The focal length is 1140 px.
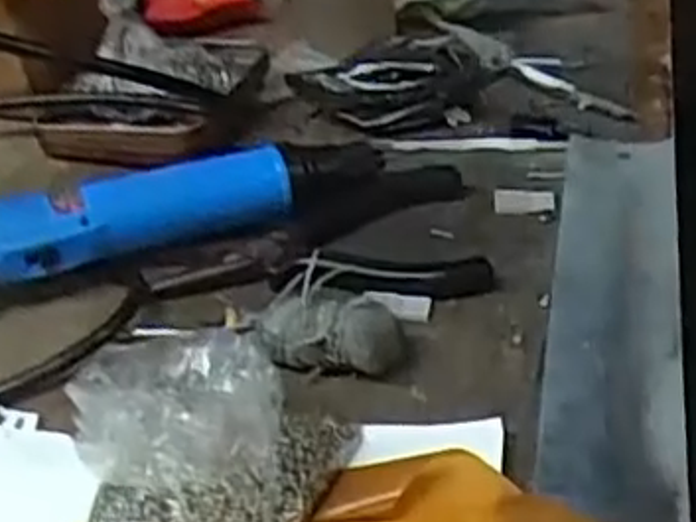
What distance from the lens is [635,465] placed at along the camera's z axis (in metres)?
0.384

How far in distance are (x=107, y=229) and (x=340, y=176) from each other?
114 mm

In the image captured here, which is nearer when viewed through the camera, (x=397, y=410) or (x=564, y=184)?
(x=397, y=410)

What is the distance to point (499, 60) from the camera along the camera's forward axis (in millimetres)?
684

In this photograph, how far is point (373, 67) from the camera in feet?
2.034

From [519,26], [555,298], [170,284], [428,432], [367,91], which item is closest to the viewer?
[428,432]

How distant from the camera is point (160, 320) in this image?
0.501 meters

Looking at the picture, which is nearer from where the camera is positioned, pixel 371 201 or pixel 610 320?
pixel 610 320

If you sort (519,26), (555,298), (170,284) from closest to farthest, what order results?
(555,298) < (170,284) < (519,26)

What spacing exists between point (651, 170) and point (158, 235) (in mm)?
242

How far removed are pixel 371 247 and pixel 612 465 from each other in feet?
0.565

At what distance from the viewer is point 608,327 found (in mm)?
446

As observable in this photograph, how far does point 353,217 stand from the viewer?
55.0 centimetres

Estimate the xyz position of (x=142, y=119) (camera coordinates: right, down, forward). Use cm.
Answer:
(-11.0, -7.7, 63.8)

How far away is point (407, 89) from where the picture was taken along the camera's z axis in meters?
0.615

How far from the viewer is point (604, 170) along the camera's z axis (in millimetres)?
566

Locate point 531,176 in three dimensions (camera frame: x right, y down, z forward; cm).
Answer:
(9.1, -4.2, 56.2)

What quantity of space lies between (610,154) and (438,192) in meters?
0.093

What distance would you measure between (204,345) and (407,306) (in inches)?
4.00

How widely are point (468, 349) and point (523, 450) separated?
0.202ft

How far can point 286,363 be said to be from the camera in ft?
1.495

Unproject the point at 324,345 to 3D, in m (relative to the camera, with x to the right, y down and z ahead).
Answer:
(-0.009, 0.033, 0.441)

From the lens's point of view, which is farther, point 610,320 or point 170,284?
point 170,284
